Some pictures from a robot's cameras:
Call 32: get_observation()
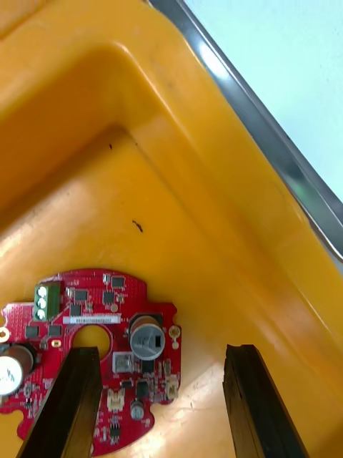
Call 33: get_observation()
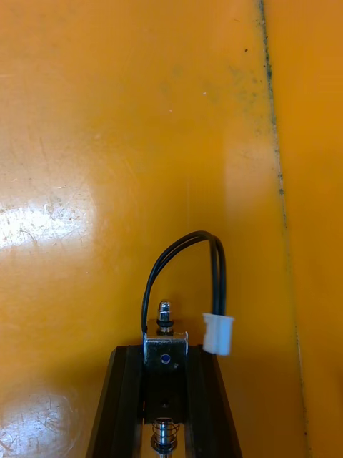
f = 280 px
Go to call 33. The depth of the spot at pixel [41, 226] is 3.9 inches.
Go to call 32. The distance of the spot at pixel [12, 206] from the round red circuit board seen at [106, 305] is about 2.6 inches.
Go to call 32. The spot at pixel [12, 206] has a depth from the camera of 5.3 inches.
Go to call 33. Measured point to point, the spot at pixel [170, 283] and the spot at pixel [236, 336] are 1.4 inches apart.
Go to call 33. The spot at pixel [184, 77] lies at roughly 4.3 inches from the camera.
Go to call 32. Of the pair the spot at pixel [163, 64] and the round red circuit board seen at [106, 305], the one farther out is the round red circuit board seen at [106, 305].
